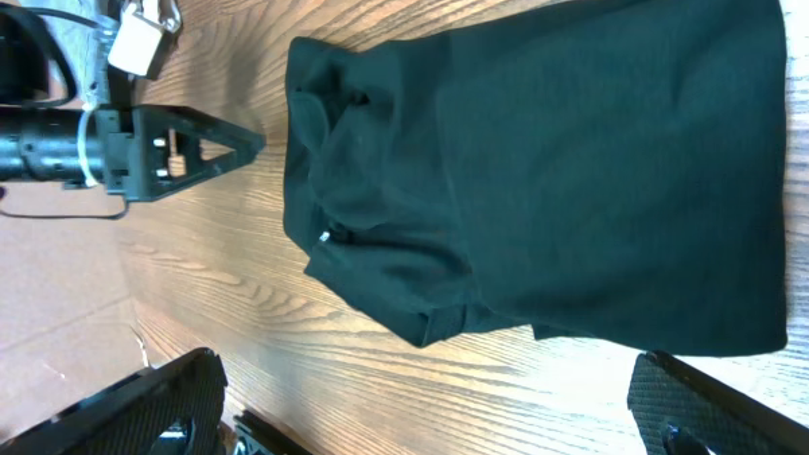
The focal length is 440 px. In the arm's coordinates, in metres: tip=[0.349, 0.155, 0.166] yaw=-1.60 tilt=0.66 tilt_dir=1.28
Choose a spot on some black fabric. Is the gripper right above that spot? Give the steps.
Black fabric: pixel (533, 174)
Spot straight below the gripper: (607, 225)
Offset right in the image ≈ -0.037 m
Offset up in the image ≈ 0.020 m
Image right, in the arm's axes = (cos(yaw), sin(yaw)) = (cos(-1.60), sin(-1.60)) = (-0.029, -1.000)
Image up, in the arm's axes = (-sin(yaw), cos(yaw)) = (1.000, -0.029)
Move = offset right × image right + offset up × image up = -0.037 × (-0.029, -1.000) + 0.020 × (1.000, -0.029) = (0.021, 0.036) m
Goal = tip + move = (0.349, 0.155) + (0.021, 0.036) = (0.370, 0.191) m
Length of the move = √(0.021² + 0.036²) = 0.042 m
Lined up (within 0.02 m)? 0.042 ≥ 0.02, so no
